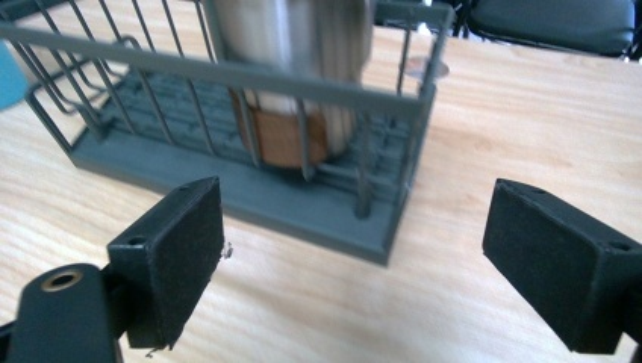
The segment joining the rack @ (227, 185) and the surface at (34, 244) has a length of 12 centimeters.
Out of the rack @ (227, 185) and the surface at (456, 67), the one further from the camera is the surface at (456, 67).
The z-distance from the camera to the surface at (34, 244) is 19 centimeters.
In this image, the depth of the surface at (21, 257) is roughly 19 centimeters.
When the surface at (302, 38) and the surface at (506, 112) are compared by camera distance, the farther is the surface at (506, 112).
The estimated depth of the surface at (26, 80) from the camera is 31 centimeters.
